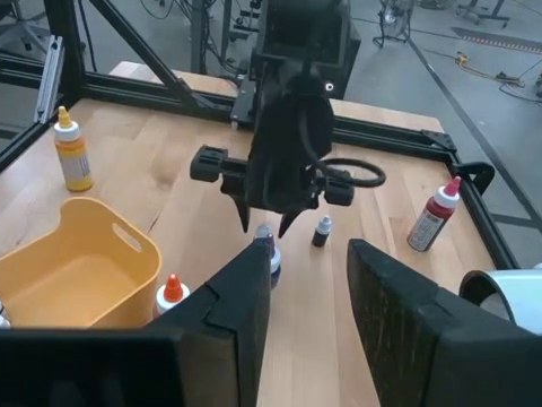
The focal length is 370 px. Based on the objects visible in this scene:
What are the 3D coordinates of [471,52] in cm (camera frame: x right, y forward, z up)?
(222.1, 401.9, 167.1)

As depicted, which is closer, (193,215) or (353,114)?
(193,215)

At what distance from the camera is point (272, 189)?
13.34 inches

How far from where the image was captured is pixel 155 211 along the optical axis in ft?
1.632

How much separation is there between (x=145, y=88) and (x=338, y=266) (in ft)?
1.678

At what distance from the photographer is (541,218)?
2.107m

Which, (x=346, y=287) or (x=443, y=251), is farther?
(x=443, y=251)

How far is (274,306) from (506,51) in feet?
16.087

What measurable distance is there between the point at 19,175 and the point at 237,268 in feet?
1.807

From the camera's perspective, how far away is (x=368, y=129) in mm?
734

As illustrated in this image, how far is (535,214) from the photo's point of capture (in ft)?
7.017

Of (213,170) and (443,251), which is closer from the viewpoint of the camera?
(213,170)

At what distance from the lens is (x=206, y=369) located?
4.7 cm

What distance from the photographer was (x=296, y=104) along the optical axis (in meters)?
0.285

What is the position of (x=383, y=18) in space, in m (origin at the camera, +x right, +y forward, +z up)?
(1.312, 4.247, 2.156)

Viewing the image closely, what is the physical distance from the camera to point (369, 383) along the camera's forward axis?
0.361m

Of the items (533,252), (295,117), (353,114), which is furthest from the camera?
(533,252)

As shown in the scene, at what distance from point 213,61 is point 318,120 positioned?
8.526 ft

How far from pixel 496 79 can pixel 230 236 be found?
4287mm

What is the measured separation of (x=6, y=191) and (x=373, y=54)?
3.989 meters

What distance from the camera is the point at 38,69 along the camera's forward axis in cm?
70.2

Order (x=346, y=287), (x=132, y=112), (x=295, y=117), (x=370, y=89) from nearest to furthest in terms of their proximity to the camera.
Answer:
(x=295, y=117), (x=346, y=287), (x=132, y=112), (x=370, y=89)

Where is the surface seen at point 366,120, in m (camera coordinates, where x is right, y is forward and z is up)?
(0.206, 0.790, 0.179)
